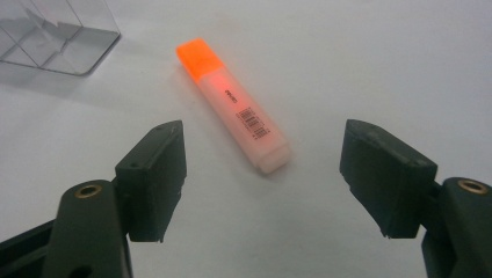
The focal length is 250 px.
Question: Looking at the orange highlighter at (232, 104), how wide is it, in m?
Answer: The breadth of the orange highlighter at (232, 104) is about 0.023 m.

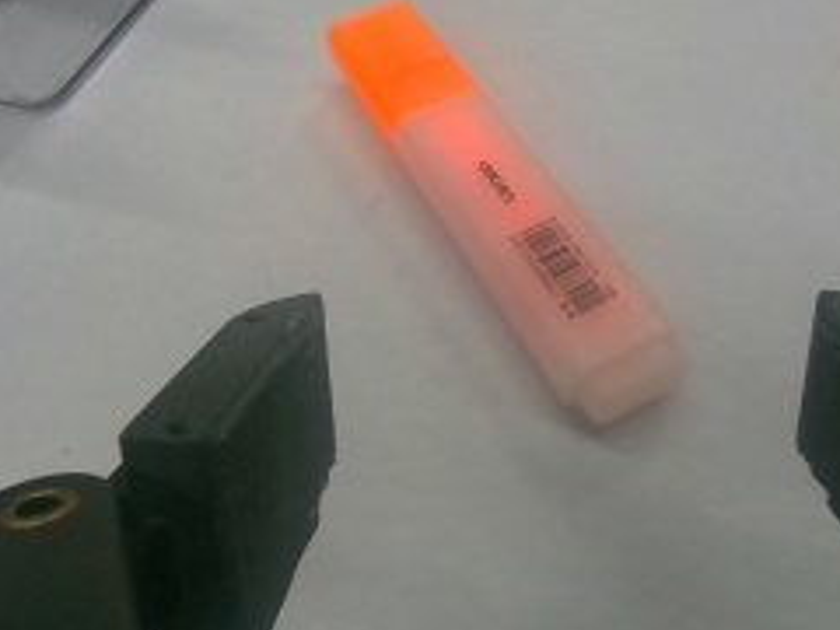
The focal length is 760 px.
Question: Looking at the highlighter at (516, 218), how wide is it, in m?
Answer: The breadth of the highlighter at (516, 218) is about 0.023 m.

